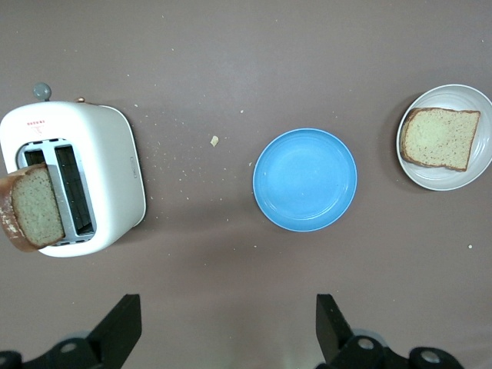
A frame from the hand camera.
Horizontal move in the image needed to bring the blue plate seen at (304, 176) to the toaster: left.
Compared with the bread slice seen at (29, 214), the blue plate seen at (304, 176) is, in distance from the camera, farther.
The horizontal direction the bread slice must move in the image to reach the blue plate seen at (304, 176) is right.
